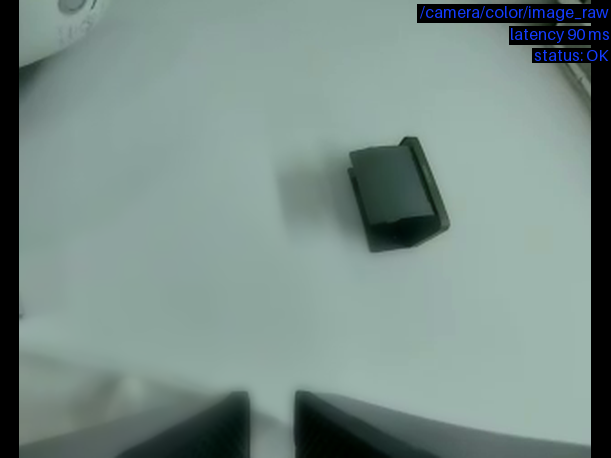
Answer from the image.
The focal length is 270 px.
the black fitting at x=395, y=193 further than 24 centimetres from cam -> Yes
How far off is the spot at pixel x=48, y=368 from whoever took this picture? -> Roughly 29.6 centimetres
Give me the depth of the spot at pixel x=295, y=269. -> Roughly 44.8 centimetres
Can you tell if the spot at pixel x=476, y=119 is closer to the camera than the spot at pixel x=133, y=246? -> No
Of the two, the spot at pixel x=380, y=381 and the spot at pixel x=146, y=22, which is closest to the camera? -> The spot at pixel x=380, y=381
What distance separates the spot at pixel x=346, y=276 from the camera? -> Roughly 46.2 centimetres
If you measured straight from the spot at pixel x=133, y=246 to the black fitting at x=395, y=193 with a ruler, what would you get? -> Roughly 43.4 centimetres
